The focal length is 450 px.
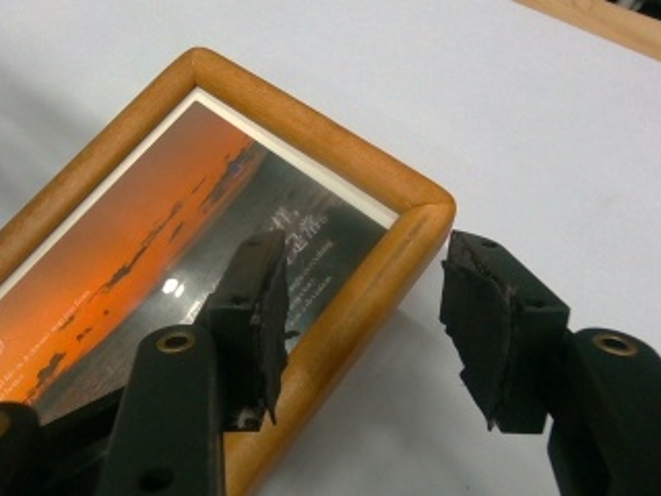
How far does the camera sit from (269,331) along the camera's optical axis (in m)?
0.078

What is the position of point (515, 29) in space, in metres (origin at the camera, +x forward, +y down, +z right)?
(0.289, -0.140, 0.119)

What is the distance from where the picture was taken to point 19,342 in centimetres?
13.9

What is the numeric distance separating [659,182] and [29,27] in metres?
0.370

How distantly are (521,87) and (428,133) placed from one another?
7.0cm

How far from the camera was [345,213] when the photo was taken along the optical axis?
14.1cm

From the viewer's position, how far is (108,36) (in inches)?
10.72

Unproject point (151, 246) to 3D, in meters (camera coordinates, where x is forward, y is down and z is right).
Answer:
(0.146, 0.000, -0.059)

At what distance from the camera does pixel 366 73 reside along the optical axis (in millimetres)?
260

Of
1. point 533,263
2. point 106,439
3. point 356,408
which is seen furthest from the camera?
point 533,263

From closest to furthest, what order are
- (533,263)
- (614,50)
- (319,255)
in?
(319,255) → (533,263) → (614,50)

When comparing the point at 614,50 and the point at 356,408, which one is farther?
the point at 614,50

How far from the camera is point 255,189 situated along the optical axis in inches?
5.84

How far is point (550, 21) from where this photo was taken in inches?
11.62

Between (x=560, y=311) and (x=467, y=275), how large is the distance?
2.1 centimetres

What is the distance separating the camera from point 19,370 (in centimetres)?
13.6

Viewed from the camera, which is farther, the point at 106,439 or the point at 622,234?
the point at 622,234

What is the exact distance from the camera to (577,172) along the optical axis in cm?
22.4

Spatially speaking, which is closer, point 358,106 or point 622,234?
point 622,234

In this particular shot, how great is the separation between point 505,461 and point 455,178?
12.5 cm

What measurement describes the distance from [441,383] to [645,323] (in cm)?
9.0

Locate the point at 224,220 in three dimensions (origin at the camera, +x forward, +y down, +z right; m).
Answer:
(0.146, -0.009, -0.035)

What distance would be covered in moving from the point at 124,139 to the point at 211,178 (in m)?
0.037
